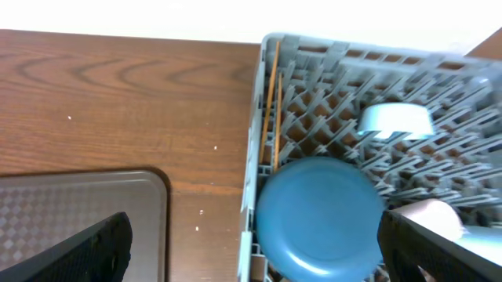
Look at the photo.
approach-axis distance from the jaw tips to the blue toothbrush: blue toothbrush not visible
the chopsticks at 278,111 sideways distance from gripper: right 0.056 m
